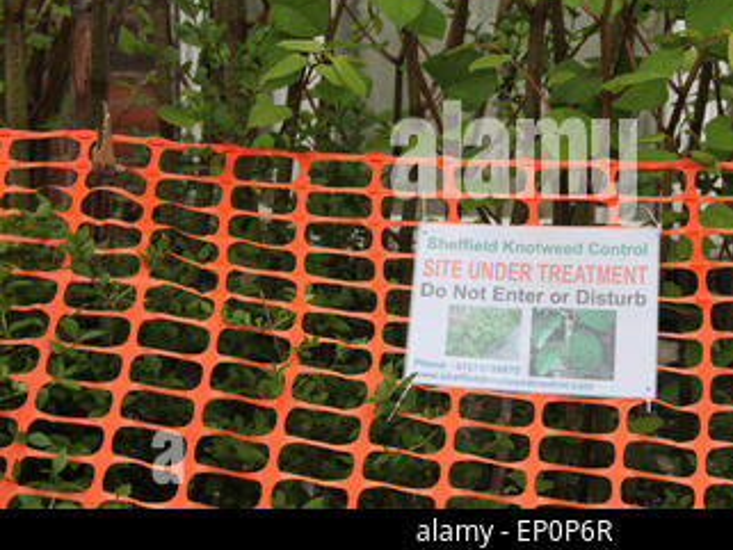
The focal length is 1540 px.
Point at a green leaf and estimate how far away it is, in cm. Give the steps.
Position in the image: (654, 67)
Opposite edges: (603, 87), (697, 53)
Size in the image = √((697 - 603)² + (87 - 53)²) = 100 px
Real size ≈ 12.1 cm
Distance = focal length × real size / size in the image = 1540 × 12.1 / 100 = 186.3 cm
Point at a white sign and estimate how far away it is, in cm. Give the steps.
Position in the image: (535, 309)
Opposite edges: (412, 304), (656, 313)
Size in the image = √((656 - 412)² + (313 - 304)²) = 244 px
Real size ≈ 30.0 cm
Distance = focal length × real size / size in the image = 1540 × 30.0 / 244 = 189.3 cm
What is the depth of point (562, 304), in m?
1.88
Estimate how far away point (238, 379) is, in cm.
209.1
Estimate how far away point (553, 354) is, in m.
1.88
